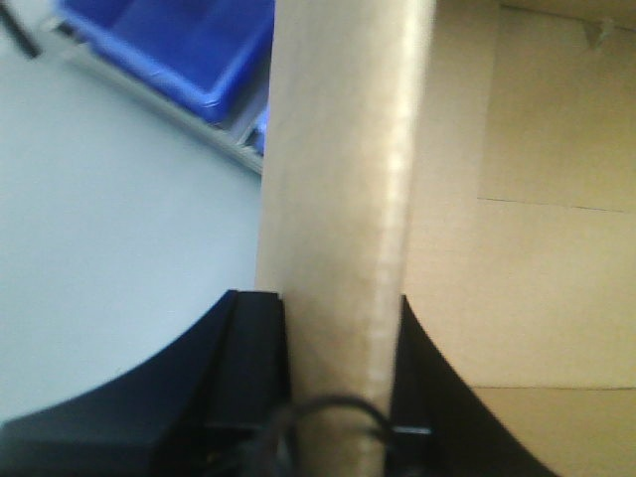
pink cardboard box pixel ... Pink cardboard box not found
the point at x=114, y=322 distance to camera ... 41.9in
box position in the image ... x=497, y=249
depth diff the point at x=157, y=291 - the point at x=562, y=255 ... 28.8in
